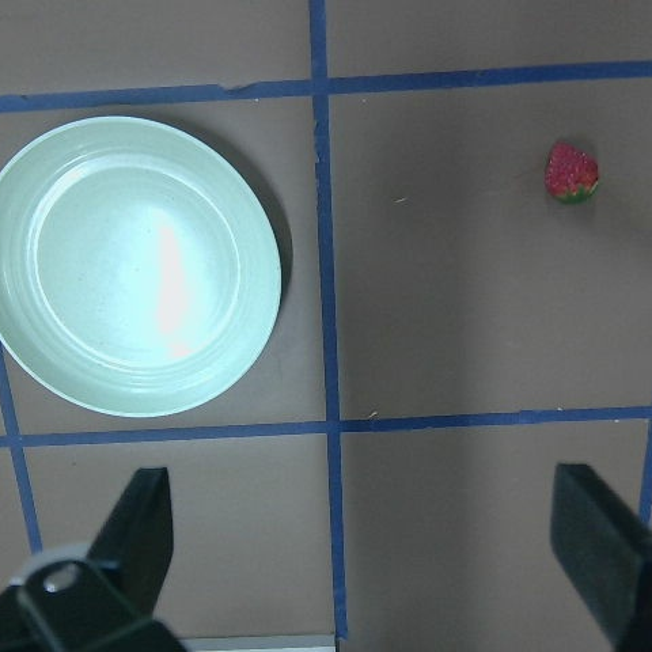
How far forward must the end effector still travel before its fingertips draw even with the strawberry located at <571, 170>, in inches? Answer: about 10.2 in
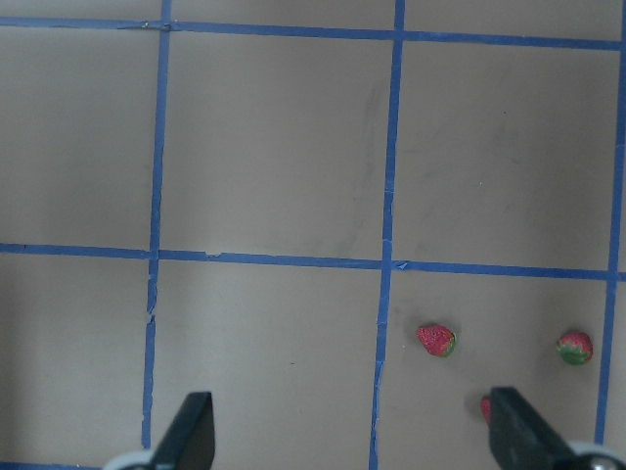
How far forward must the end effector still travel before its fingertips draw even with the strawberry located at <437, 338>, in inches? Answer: about 11.2 in
